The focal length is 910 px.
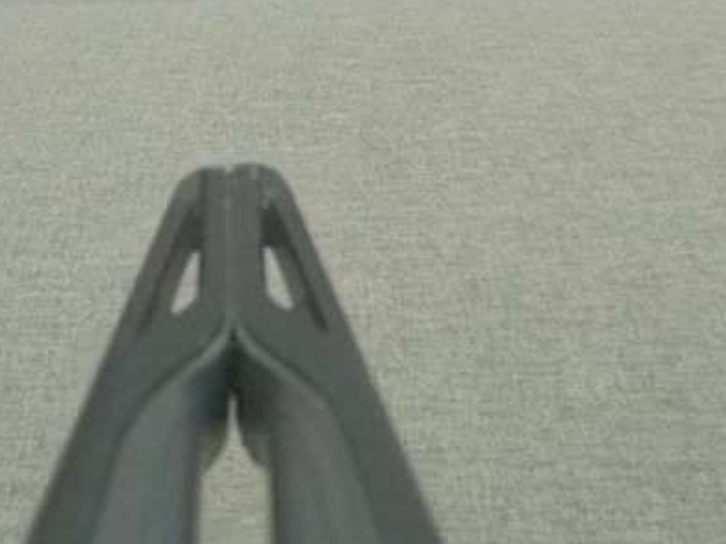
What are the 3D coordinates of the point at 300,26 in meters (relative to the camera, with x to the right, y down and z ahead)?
(-0.028, -0.119, 0.429)

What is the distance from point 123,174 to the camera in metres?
0.331

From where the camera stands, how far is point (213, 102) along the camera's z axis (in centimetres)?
36.8

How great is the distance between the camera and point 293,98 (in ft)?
1.219

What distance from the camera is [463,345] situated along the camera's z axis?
0.284m

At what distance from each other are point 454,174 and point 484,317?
0.067m

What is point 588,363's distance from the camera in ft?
0.927

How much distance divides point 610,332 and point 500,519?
0.073 meters

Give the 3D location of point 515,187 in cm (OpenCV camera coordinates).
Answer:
(5.4, -3.1, 33.5)

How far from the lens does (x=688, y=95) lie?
15.15 inches

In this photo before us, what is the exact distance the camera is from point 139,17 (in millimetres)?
436

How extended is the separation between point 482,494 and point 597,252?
0.100 meters

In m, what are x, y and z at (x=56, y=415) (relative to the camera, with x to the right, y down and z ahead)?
(-0.088, 0.042, 0.258)

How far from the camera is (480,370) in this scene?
0.278 m

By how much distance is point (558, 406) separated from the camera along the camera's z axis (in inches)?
10.68

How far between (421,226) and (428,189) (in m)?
0.019

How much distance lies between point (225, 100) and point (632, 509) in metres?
0.214

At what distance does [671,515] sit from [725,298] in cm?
8.0
